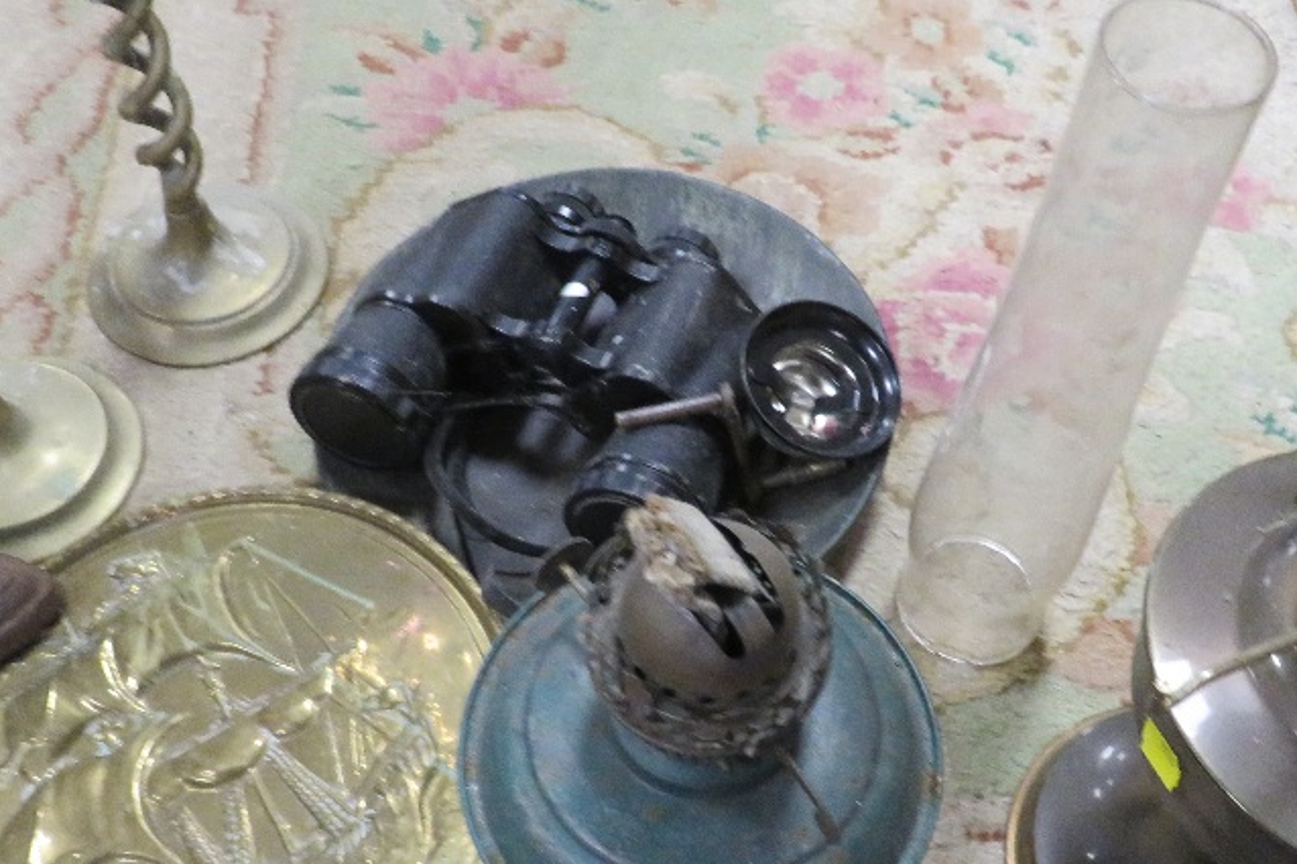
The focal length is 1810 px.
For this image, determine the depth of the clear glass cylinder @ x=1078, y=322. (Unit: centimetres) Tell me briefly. It's about 68.4 cm away.
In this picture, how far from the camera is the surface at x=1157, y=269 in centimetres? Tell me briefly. That's 65.1 cm.
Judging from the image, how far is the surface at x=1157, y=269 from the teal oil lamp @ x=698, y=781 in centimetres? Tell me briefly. roughly 25.6 cm
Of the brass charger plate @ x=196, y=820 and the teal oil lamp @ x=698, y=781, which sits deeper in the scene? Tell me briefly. I think the brass charger plate.
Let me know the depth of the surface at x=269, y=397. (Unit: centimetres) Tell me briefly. 84.6 cm.
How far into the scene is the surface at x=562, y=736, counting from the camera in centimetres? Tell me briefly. The camera is 58.4 cm from the surface at x=562, y=736.
